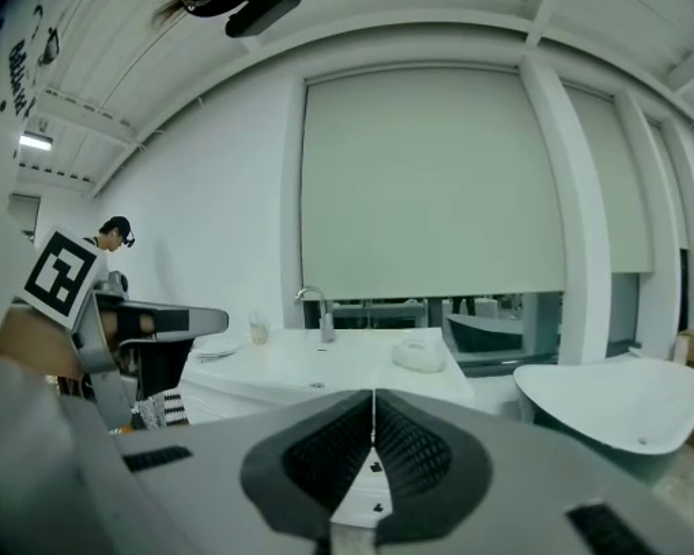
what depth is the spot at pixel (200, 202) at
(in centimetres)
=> The depth is 126.9 centimetres.
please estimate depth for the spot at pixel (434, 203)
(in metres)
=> 0.769 metres from the camera.
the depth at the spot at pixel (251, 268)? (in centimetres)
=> Roughly 104.5 centimetres.
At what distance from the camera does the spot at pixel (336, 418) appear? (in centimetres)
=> The camera is 7.6 centimetres from the spot at pixel (336, 418).
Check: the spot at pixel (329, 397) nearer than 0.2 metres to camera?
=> yes
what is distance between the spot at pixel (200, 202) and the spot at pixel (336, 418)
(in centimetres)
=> I get 167.5 centimetres.
